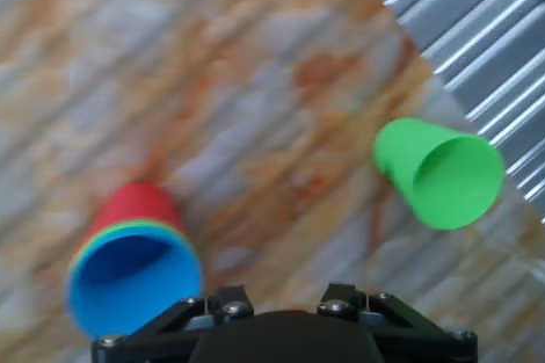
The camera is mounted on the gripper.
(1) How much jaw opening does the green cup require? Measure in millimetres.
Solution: 98 millimetres
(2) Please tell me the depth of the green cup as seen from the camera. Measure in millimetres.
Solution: 452 millimetres
